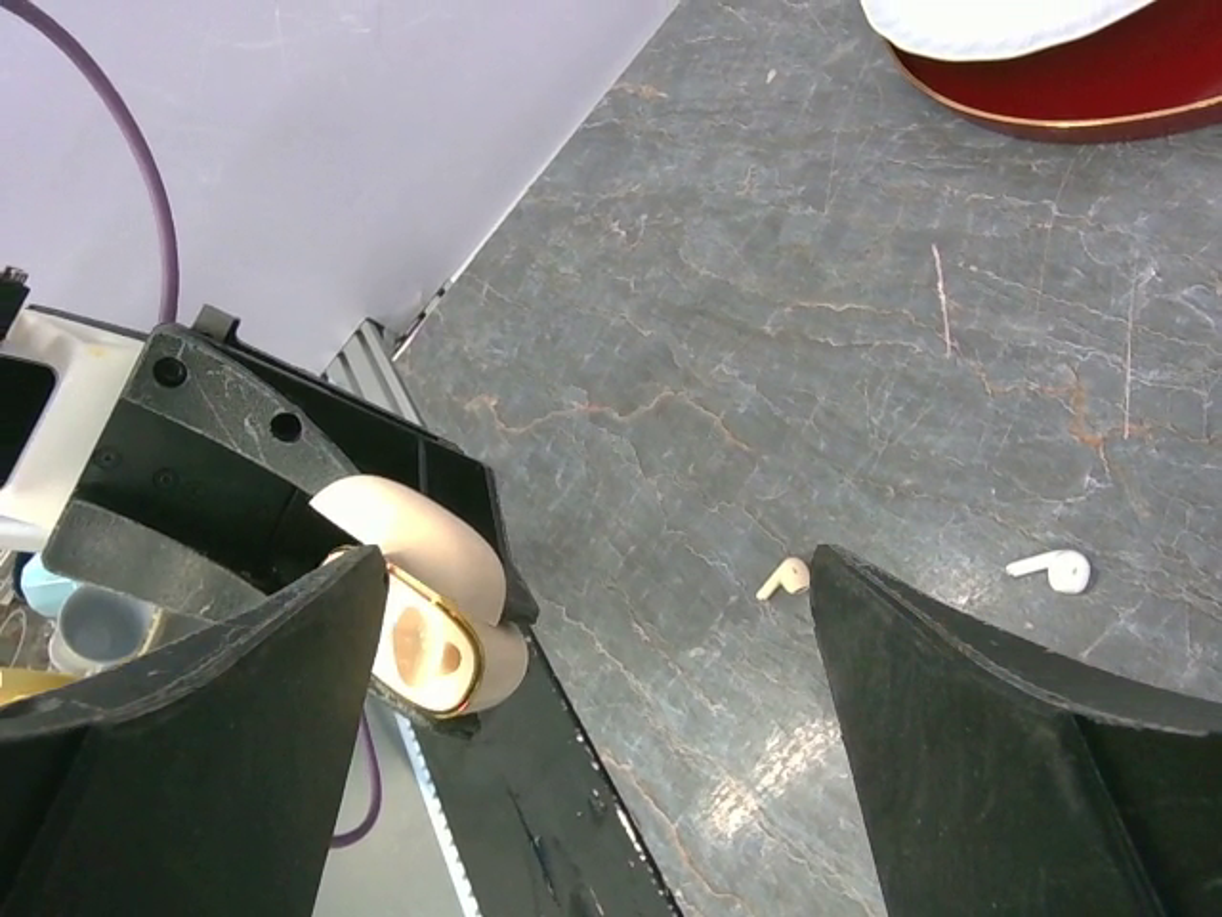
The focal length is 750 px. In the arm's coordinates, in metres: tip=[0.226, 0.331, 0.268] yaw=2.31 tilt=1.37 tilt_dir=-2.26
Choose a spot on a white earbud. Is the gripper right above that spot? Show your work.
White earbud: pixel (1066, 568)
Spot straight below the gripper: (925, 704)
Error right in the image ≈ 0.069 m
Error up in the image ≈ 0.046 m
Image right, in the arm's axes = (cos(yaw), sin(yaw)) = (cos(2.31), sin(2.31)) = (-0.674, 0.739)
Image up, in the arm's axes = (-sin(yaw), cos(yaw)) = (-0.739, -0.674)
Move = error right · image right + error up · image up = 0.069 · (-0.674, 0.739) + 0.046 · (-0.739, -0.674) = (-0.081, 0.020) m
Target = tip + move = (0.226, 0.331) + (-0.081, 0.020) = (0.145, 0.351) m
Length of the move = √((-0.081)² + 0.020²) = 0.083 m
Lined up (within 0.02 m)? 0.083 ≥ 0.02, so no
